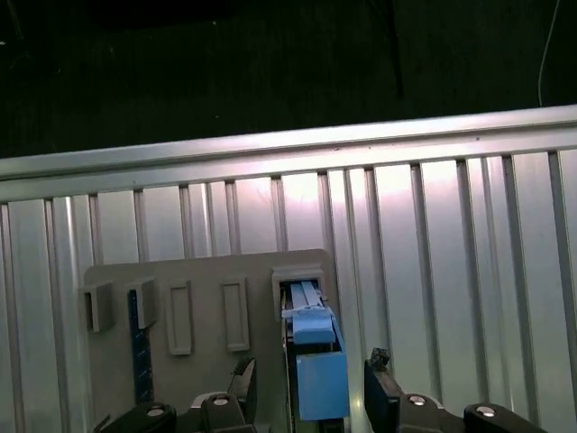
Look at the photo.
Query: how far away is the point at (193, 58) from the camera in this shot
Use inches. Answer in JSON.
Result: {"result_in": 44.1}
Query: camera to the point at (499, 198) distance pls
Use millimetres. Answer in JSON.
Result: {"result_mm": 302}
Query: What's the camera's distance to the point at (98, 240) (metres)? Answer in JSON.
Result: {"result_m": 0.305}
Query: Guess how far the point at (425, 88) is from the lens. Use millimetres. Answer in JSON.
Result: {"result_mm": 1119}
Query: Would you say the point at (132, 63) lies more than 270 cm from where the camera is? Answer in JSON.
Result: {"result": false}
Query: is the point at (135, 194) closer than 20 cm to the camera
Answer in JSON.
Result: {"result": false}
